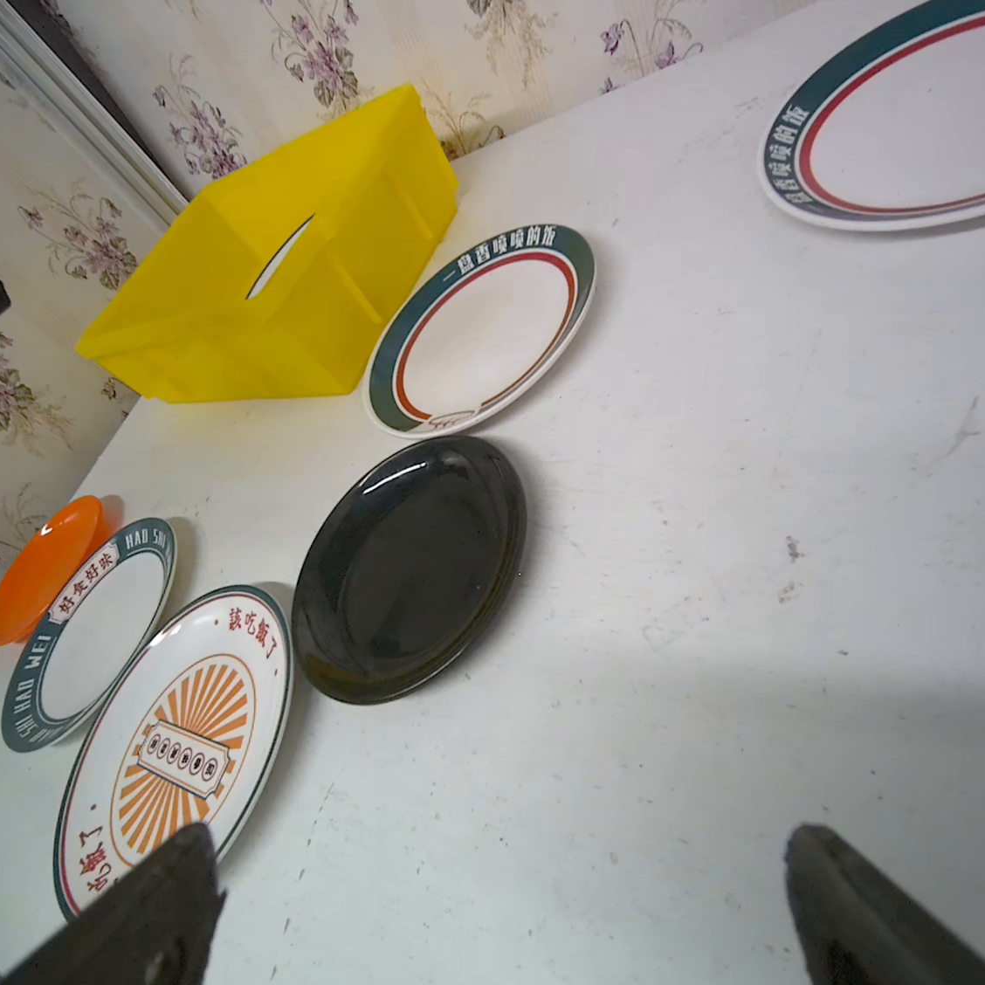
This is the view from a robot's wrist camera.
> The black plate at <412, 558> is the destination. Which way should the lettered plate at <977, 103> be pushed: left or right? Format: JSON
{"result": "left"}
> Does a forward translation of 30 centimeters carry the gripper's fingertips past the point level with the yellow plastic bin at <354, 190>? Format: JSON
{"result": false}
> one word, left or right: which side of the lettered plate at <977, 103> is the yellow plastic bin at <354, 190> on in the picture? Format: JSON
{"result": "left"}
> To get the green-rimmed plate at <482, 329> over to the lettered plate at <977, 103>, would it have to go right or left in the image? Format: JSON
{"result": "right"}
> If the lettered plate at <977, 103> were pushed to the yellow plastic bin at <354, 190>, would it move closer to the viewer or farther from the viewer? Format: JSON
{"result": "farther"}
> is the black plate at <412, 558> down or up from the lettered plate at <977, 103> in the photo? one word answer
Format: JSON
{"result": "down"}
